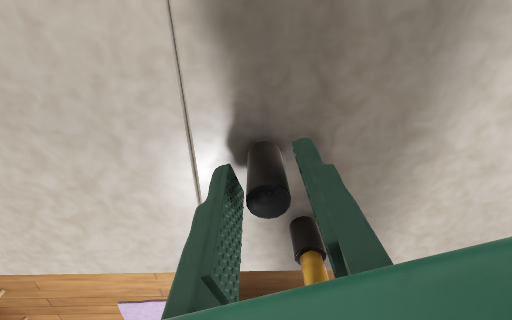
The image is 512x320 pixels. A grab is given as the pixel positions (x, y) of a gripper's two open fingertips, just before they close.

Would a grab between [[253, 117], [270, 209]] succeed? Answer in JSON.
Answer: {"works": true}

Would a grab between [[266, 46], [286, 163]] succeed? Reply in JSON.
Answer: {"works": false, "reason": "finger_hits_object"}

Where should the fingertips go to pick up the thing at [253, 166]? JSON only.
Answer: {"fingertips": [[227, 171], [303, 164]]}

